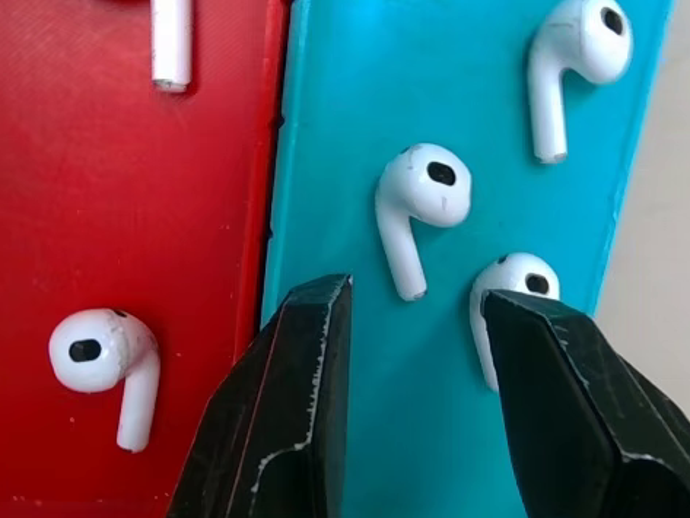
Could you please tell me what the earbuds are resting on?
A red tray and a blue tray.

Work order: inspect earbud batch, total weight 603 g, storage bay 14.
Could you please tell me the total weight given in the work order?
603 g.

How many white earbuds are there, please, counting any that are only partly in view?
There are five white earbuds.

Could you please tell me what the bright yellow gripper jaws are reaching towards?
The gripper jaws are black, not yellow.

Please report the distance between the lens and the red tray at pixel (x=61, y=210). I need it in cm.
10.4

How far from the spot at pixel (x=380, y=145) is the blue tray at pixel (x=468, y=94) in cm?
1.9

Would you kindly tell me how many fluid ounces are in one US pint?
16 US fluid ounces.

What's the camera's distance to the blue tray at pixel (x=468, y=94) in cm?
10.6

